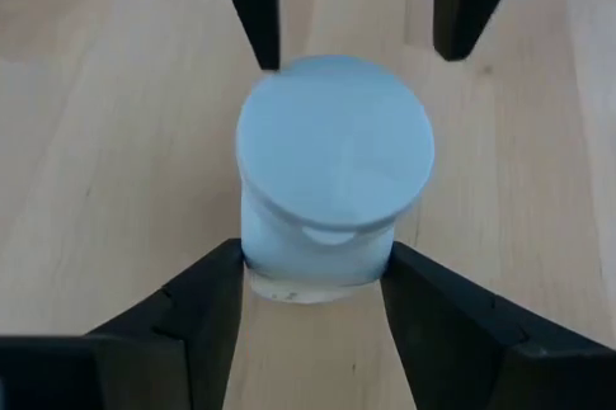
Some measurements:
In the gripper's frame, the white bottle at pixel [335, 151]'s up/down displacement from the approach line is 34mm up.
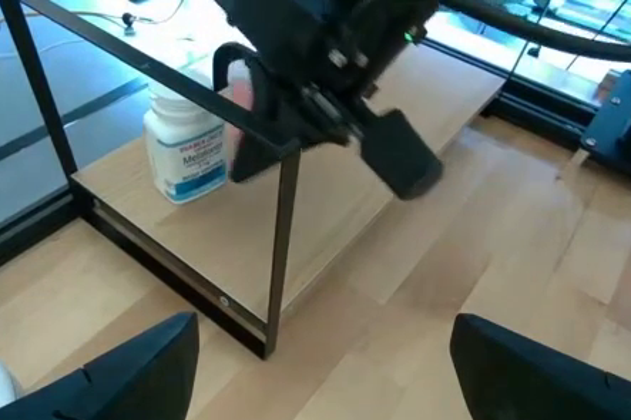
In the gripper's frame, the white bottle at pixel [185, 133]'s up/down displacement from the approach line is 31mm up.
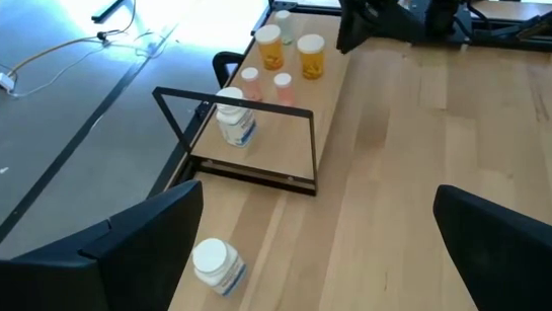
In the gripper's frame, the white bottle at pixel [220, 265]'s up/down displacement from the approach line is 196mm down.
